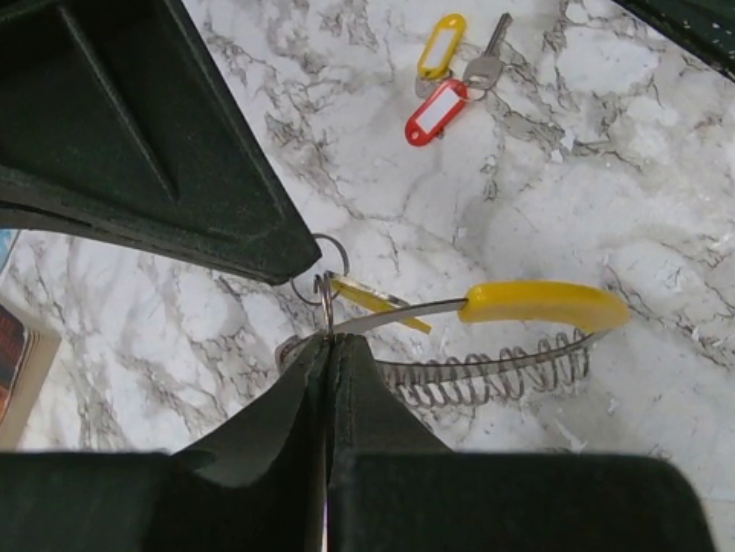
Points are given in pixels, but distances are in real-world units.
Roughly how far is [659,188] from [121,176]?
264 mm

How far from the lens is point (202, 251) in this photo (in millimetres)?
139

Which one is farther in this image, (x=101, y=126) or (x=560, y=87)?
(x=560, y=87)

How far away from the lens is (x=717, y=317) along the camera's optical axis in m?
0.275

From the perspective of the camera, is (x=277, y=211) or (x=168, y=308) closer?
(x=277, y=211)

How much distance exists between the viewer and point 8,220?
15.1 centimetres

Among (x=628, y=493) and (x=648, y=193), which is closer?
(x=628, y=493)

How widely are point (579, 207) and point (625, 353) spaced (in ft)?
0.267

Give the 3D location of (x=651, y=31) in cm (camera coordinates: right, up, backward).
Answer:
(15.5, 13.3, -32.5)

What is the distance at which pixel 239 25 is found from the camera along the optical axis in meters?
0.508

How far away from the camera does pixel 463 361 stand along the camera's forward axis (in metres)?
0.334

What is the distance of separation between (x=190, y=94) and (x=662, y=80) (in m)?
0.271

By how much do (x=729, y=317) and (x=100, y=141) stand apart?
269 millimetres

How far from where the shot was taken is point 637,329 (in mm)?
291

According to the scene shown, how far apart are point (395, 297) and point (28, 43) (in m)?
0.256

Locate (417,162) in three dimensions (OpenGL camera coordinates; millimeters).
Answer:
(32, 72, -381)

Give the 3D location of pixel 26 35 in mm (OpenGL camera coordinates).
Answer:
(-75, 53, -130)

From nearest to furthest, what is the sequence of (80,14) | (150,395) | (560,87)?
1. (80,14)
2. (560,87)
3. (150,395)

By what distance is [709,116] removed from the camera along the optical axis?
0.980 ft

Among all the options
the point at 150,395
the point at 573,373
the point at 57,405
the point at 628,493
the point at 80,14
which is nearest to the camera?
the point at 628,493

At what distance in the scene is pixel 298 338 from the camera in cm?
39.1

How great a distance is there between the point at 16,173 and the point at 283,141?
1.080ft

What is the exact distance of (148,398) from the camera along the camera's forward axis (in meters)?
0.449
